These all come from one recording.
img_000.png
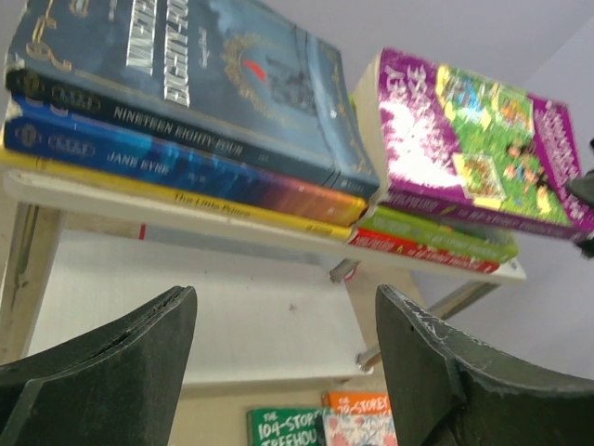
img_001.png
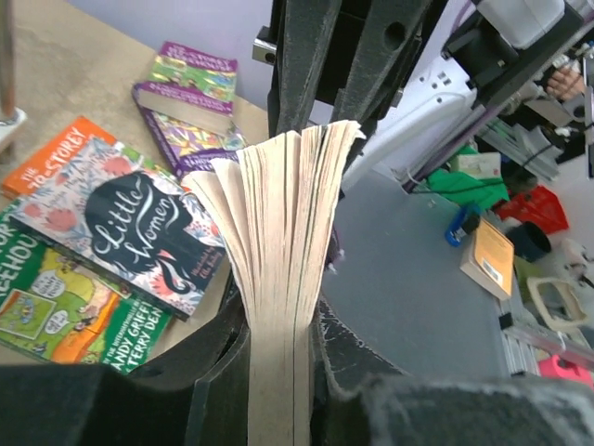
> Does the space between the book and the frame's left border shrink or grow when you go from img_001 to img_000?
grow
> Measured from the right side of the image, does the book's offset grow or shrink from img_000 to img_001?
grow
